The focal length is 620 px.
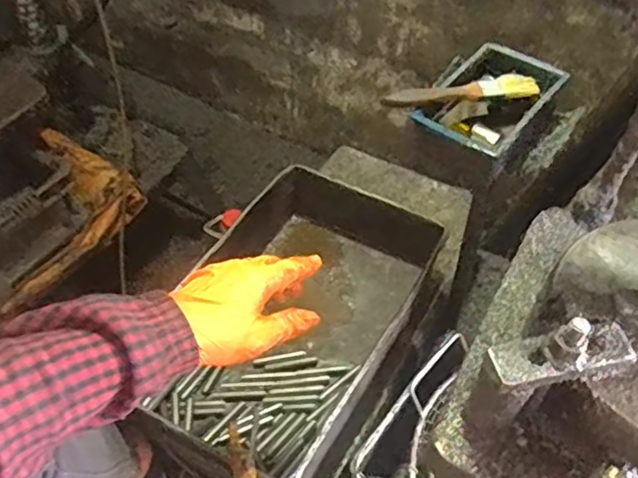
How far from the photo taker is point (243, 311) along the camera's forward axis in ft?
1.715

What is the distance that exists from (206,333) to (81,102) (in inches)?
39.07

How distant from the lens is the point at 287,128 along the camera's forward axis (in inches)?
77.97

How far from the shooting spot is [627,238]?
485 millimetres

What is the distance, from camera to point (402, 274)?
103.2cm

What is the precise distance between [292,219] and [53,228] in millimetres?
469

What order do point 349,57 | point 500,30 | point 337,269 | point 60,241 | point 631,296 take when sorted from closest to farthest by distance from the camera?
point 631,296 < point 337,269 < point 60,241 < point 500,30 < point 349,57

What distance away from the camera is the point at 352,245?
1054 millimetres

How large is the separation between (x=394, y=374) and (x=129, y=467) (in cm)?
37.5

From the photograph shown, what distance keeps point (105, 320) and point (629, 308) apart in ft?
1.223

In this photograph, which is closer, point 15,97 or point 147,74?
point 15,97

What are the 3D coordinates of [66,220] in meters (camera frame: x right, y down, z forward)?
(-0.481, -0.035, 1.190)

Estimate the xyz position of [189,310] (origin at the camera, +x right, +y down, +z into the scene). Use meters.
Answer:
(-0.105, 0.058, 0.507)

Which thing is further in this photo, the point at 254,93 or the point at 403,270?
the point at 254,93

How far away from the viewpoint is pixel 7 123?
1070 millimetres

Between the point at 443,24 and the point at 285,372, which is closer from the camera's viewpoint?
the point at 285,372

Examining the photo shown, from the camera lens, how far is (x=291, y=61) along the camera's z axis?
71.44 inches

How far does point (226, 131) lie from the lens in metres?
2.084

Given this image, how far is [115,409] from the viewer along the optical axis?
49.0 cm

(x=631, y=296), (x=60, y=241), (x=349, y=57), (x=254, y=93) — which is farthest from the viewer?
(x=254, y=93)

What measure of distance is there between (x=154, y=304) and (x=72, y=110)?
957 millimetres

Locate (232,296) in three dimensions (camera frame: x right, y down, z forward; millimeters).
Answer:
(-73, 48, 528)

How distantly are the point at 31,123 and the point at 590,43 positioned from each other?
1.119 meters
